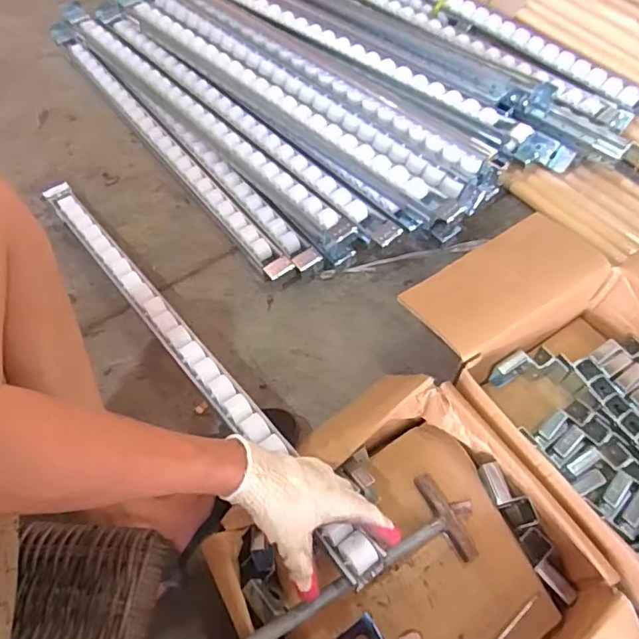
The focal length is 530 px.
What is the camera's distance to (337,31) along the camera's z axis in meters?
1.05

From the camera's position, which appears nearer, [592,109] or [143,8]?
[592,109]

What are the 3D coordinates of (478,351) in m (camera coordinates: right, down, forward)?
(0.199, 0.040, 0.664)

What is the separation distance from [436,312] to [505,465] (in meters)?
0.21

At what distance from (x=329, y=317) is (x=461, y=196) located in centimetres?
28.9

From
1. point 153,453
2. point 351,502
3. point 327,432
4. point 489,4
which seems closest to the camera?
point 153,453

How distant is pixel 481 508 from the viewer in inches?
24.72

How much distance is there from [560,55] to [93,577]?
1.21 m

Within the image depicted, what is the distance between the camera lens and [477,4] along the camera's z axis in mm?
1178

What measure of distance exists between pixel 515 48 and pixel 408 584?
43.12 inches

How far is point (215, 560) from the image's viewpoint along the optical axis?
1.792 feet

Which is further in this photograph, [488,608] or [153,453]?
[488,608]

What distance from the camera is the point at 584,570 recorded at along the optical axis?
57.6 centimetres

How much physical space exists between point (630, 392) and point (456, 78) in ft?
2.05

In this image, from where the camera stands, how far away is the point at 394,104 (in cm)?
95.0

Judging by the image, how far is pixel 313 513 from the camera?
48.5 cm

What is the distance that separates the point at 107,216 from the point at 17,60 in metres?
0.62

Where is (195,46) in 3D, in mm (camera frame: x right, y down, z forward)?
(-245, -542, 1050)

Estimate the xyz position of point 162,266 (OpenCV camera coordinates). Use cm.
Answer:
(-26.5, -8.9, 89.5)

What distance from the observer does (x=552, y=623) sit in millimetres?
566

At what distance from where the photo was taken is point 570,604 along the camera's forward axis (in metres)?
0.59

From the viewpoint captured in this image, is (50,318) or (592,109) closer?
(50,318)

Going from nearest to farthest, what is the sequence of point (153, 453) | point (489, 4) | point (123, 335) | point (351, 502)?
point (153, 453) < point (351, 502) < point (123, 335) < point (489, 4)
